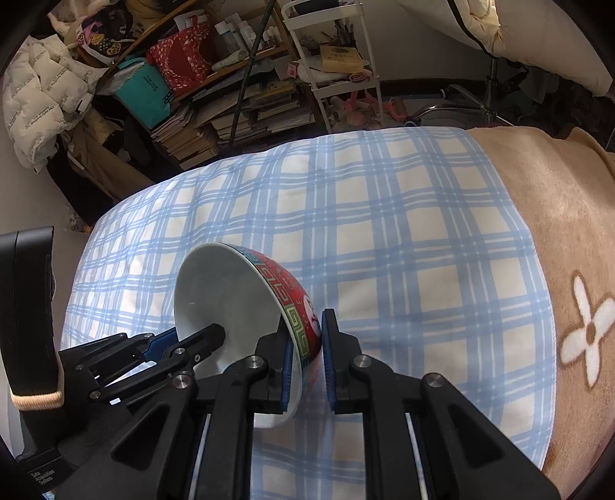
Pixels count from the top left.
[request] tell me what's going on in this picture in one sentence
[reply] a black gripper is holding a bowl tipped on its side over a cloth-covered surface, with a cluttered room behind it.
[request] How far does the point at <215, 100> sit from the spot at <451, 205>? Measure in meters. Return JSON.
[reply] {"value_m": 0.966}
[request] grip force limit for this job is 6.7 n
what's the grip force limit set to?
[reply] 6.7 n
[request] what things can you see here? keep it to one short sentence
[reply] a bowl, black gripper jaws, a checked cloth, a brown blanket with a flower on it, a white puffy jacket, a cluttered shelf and a small white rack.
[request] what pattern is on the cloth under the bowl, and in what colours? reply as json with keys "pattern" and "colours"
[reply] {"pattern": "plaid", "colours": ["blue", "white"]}
